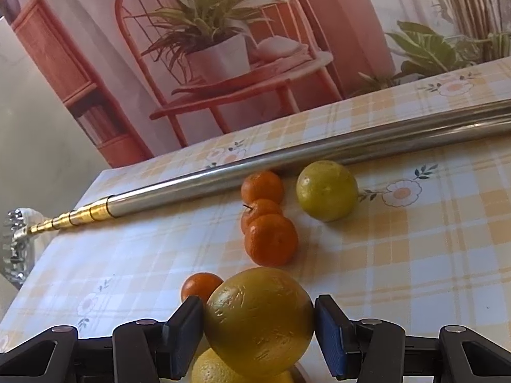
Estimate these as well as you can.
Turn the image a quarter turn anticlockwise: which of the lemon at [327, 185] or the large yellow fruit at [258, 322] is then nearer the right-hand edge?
The large yellow fruit
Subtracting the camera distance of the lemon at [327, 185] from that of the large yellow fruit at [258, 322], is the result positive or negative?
Negative
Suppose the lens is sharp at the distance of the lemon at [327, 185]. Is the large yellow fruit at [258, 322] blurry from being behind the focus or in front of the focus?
In front of the focus
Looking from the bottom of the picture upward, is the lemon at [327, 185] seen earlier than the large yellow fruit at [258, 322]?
No
